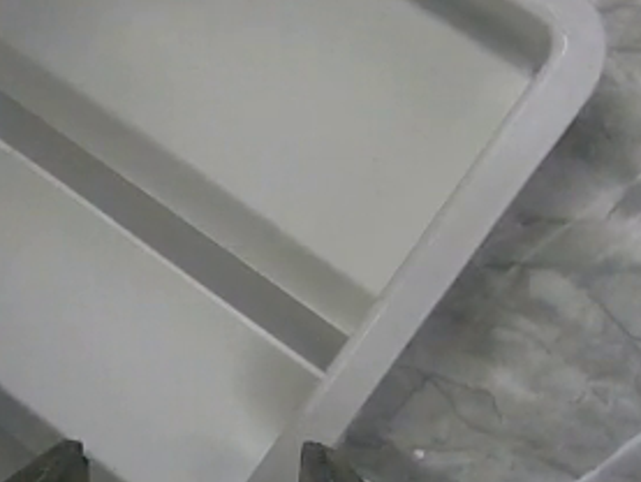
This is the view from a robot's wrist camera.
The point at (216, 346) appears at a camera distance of 19.5 centimetres.
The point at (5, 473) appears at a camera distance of 19.0 centimetres.
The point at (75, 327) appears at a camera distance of 20.1 centimetres.
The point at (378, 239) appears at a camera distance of 18.8 centimetres.
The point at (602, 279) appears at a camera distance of 18.0 centimetres.
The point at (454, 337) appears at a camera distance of 18.6 centimetres.
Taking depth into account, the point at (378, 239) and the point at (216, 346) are 4.2 centimetres apart.
